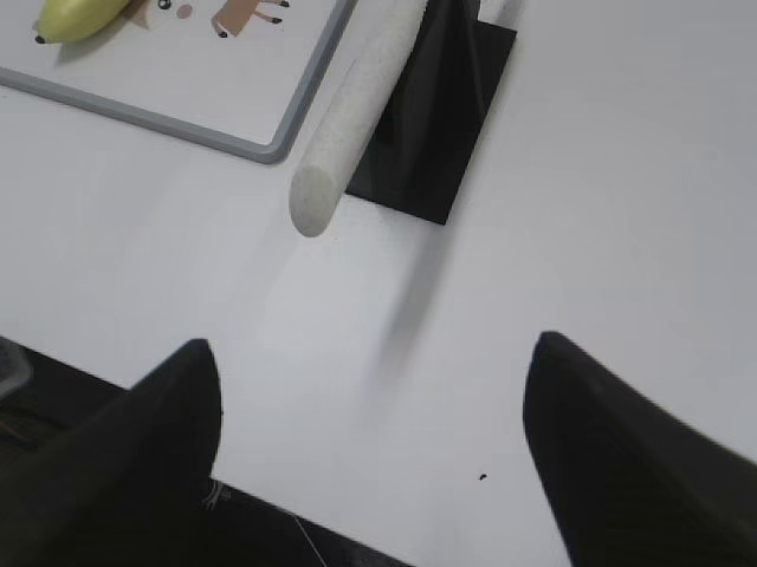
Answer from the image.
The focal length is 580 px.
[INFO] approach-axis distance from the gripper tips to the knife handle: 124 mm
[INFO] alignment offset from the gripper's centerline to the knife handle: 5 mm left; 34 mm up
